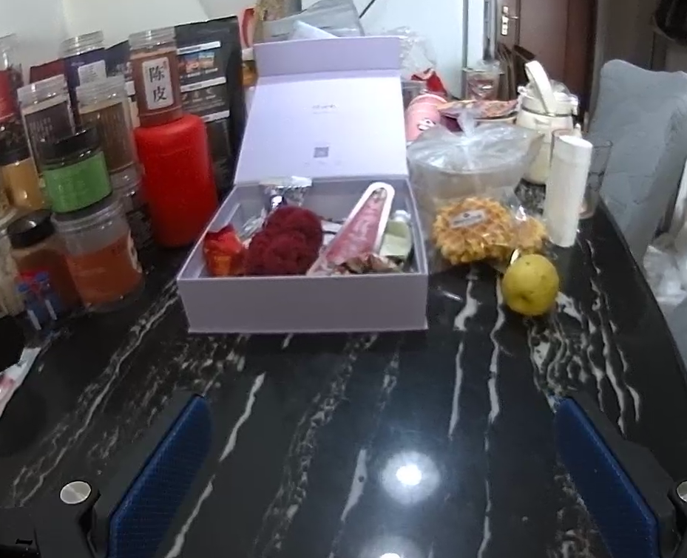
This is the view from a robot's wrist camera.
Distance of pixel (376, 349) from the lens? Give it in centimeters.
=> Close to 38.2 centimeters.
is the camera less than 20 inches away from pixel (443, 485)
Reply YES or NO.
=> YES.
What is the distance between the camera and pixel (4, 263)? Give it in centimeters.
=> It's 42.3 centimeters away.
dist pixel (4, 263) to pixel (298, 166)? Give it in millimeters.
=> Somewhere around 390 millimeters.
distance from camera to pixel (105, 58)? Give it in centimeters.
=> Somewhere near 47.3 centimeters.
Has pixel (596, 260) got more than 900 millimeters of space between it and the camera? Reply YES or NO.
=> NO.
